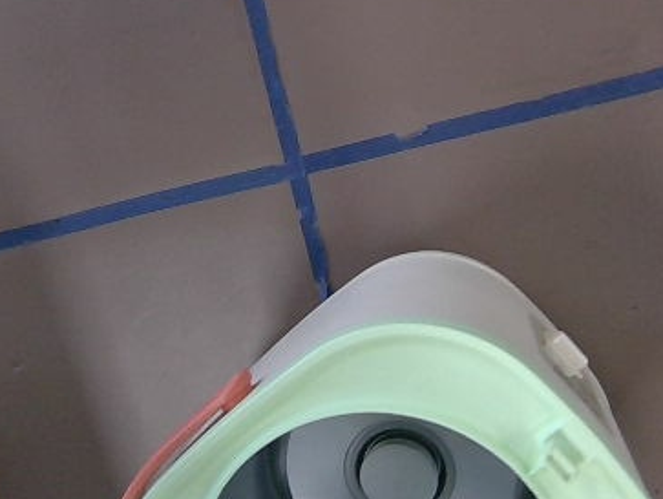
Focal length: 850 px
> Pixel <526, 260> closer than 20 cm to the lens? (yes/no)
no
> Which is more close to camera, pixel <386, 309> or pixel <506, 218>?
pixel <386, 309>
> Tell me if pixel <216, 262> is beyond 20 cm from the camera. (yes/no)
yes
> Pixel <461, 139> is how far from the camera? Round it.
about 41 cm
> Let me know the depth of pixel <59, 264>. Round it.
about 47 cm
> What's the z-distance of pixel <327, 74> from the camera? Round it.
about 41 cm
